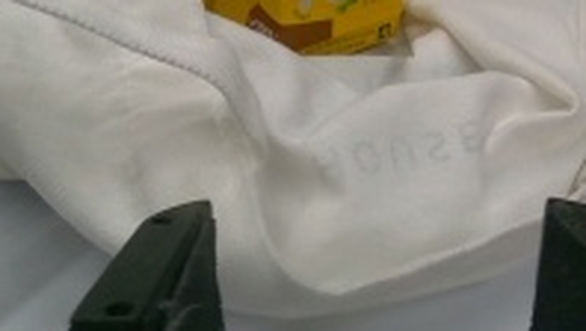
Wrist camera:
Give the depth of the bag seen at (282, 149) relative to the camera.
A: 17 centimetres
B: 28 centimetres
Answer:
A
does the spot at (300, 184) exceed 10 centimetres in distance from the camera
A: No
B: Yes
Answer:
B
I'd like to know how much farther the spot at (143, 187) is than the spot at (566, 270) from where the camera is.
A: 7 centimetres
B: 12 centimetres
C: 21 centimetres
D: 4 centimetres
Answer:
A
I want to know how far the spot at (406, 299) is from the camera.
A: 63 centimetres
B: 18 centimetres
C: 34 centimetres
Answer:
B
What's the range from the camera to the spot at (155, 273)?
A: 4 centimetres
B: 5 centimetres
C: 12 centimetres
D: 8 centimetres
Answer:
D
How long would a straight line from the spot at (300, 184) to the bag seen at (282, 149) be? A rough figure will do.
Answer:
1 centimetre
Check whether the distance from the camera to the spot at (540, 175) exceeds 10 centimetres.
A: No
B: Yes
Answer:
B
If I'm looking through this camera, how far away is the spot at (152, 4)?
A: 10 centimetres
B: 18 centimetres
Answer:
B
